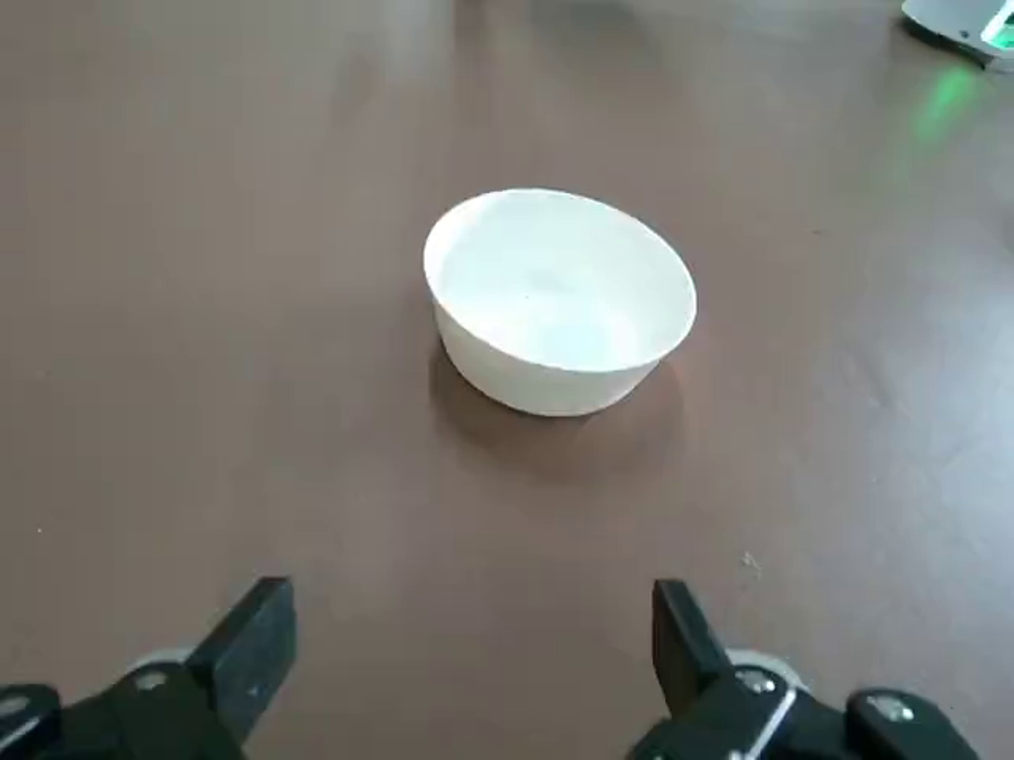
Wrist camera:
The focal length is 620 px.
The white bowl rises 43 millimeters from the tabletop.
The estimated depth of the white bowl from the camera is 316 millimeters.
